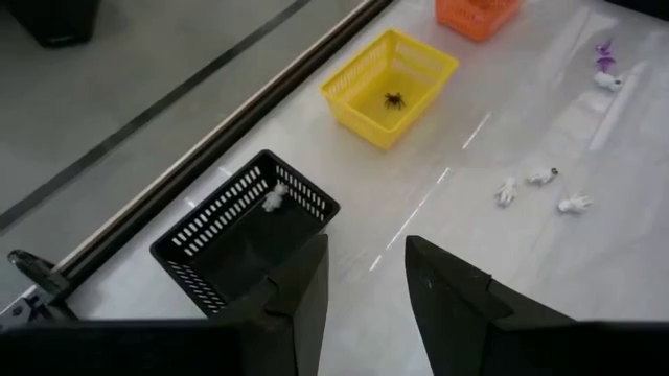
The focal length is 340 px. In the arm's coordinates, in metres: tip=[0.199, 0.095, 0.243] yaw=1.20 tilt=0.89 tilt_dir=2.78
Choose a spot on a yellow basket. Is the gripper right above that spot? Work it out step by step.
Yellow basket: pixel (400, 67)
Going straight down, the gripper lands at: (353, 347)
Error right in the image ≈ 0.078 m
Error up in the image ≈ 0.365 m
Image right, in the arm's axes = (cos(yaw), sin(yaw)) = (cos(1.20), sin(1.20)) = (0.362, 0.932)
Image up, in the arm's axes = (-sin(yaw), cos(yaw)) = (-0.932, 0.362)
Move = error right · image right + error up · image up = 0.078 · (0.362, 0.932) + 0.365 · (-0.932, 0.362) = (-0.312, 0.205) m
New position = tip + move = (0.199, 0.095) + (-0.312, 0.205) = (-0.113, 0.300) m
Length of the move = √((-0.312)² + 0.205²) = 0.373 m
Lined up (within 0.02 m)? 0.373 ≥ 0.02, so no
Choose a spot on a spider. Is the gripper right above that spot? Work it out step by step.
Spider: pixel (393, 99)
Going straight down, the gripper lands at: (353, 347)
Error right in the image ≈ 0.064 m
Error up in the image ≈ 0.312 m
Image right, in the arm's axes = (cos(yaw), sin(yaw)) = (cos(1.20), sin(1.20)) = (0.362, 0.932)
Image up, in the arm's axes = (-sin(yaw), cos(yaw)) = (-0.932, 0.362)
Move = error right · image right + error up · image up = 0.064 · (0.362, 0.932) + 0.312 · (-0.932, 0.362) = (-0.268, 0.173) m
New position = tip + move = (0.199, 0.095) + (-0.268, 0.173) = (-0.069, 0.268) m
Length of the move = √((-0.268)² + 0.173²) = 0.319 m
Lined up (within 0.02 m)? 0.319 ≥ 0.02, so no
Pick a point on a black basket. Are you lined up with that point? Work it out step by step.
Black basket: pixel (233, 240)
Going straight down, the gripper lands at: (353, 347)
Error right in the image ≈ -0.130 m
Error up in the image ≈ 0.109 m
Image right, in the arm's axes = (cos(yaw), sin(yaw)) = (cos(1.20), sin(1.20)) = (0.362, 0.932)
Image up, in the arm's axes = (-sin(yaw), cos(yaw)) = (-0.932, 0.362)
Move = error right · image right + error up · image up = -0.130 · (0.362, 0.932) + 0.109 · (-0.932, 0.362) = (-0.149, -0.082) m
New position = tip + move = (0.199, 0.095) + (-0.149, -0.082) = (0.050, 0.013) m
Length of the move = √((-0.149)² + (-0.082)²) = 0.170 m
Lined up (within 0.02 m)? 0.170 ≥ 0.02, so no
